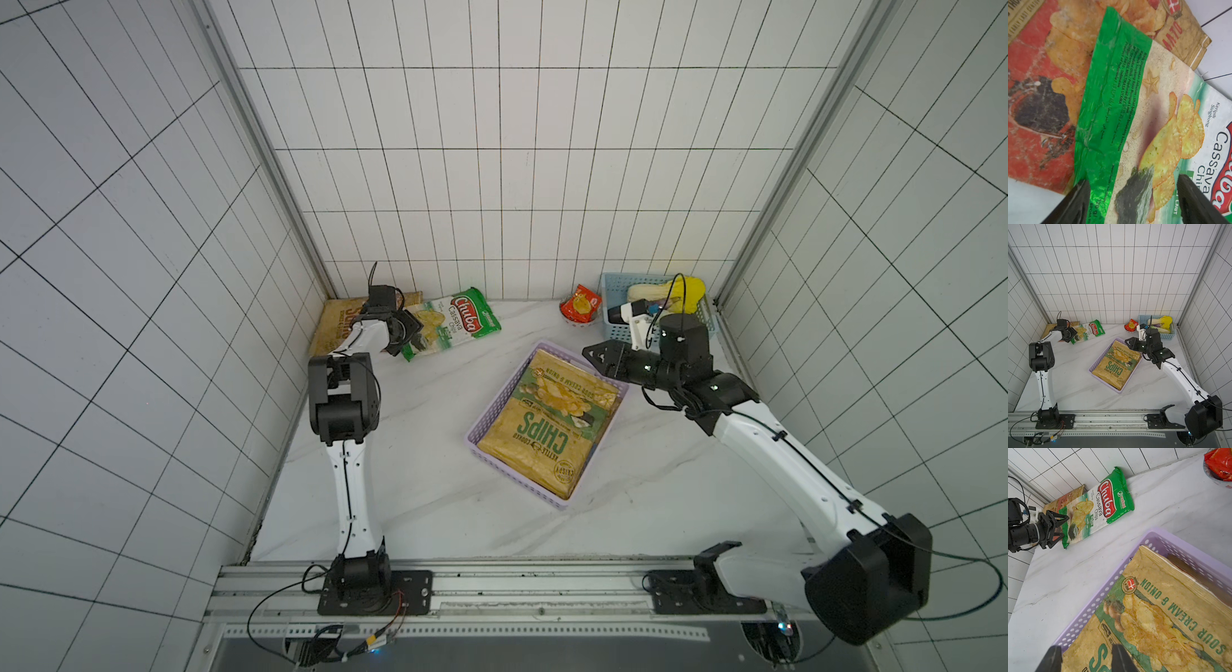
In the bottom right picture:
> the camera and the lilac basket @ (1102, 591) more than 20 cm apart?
yep
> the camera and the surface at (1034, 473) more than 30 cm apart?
yep
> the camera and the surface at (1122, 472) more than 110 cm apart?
nope
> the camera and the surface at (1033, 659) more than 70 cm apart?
nope
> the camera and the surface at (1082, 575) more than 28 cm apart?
yep
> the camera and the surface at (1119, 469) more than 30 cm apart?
yep
